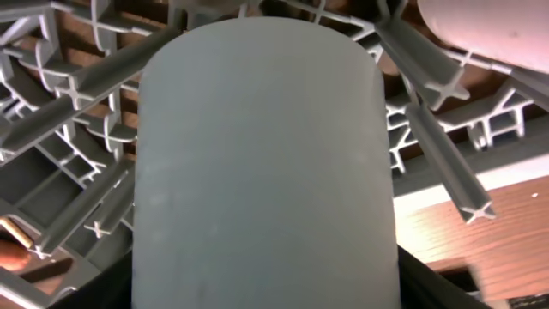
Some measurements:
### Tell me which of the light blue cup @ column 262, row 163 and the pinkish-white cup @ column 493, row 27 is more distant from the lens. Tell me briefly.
Farther: the pinkish-white cup

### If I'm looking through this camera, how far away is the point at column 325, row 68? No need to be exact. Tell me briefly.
7 cm or so.

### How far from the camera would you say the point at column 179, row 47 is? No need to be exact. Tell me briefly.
Around 7 cm.

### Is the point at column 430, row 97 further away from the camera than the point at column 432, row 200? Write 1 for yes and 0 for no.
0

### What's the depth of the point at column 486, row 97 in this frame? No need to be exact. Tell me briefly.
Approximately 16 cm.

